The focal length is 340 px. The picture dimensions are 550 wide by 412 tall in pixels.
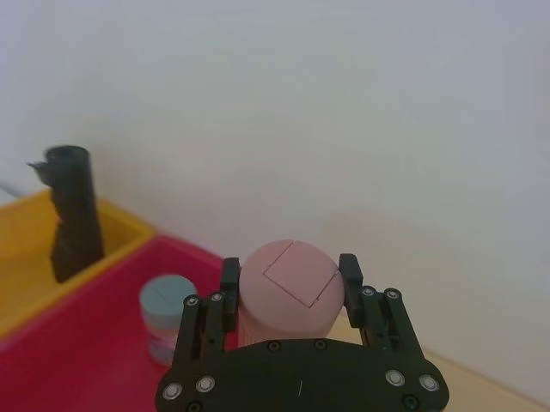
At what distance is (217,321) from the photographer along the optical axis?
13.9 centimetres

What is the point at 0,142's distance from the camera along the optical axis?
51.0 centimetres

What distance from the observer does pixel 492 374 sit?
298 mm

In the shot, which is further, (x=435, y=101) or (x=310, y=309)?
(x=435, y=101)

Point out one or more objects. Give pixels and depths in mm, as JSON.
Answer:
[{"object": "pink jar", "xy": [288, 296], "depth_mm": 155}, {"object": "blue-capped jar", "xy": [168, 313], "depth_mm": 291}, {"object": "garbage bag", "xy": [73, 219], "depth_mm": 357}]

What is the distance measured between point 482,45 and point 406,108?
5.5 centimetres

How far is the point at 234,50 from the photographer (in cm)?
27.5

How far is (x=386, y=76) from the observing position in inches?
8.97

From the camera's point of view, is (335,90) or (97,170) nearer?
(335,90)

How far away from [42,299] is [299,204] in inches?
9.63

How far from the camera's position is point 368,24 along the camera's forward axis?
0.713ft

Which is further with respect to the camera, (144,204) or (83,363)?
(144,204)

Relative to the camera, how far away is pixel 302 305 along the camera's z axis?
0.153 metres

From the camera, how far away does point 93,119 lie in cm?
39.2

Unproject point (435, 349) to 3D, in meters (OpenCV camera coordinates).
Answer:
(0.149, 0.135, 0.314)

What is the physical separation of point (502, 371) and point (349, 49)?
30.0 cm

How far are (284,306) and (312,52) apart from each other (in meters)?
0.184

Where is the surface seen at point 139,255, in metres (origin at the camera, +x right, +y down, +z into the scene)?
(-0.148, 0.054, 0.365)
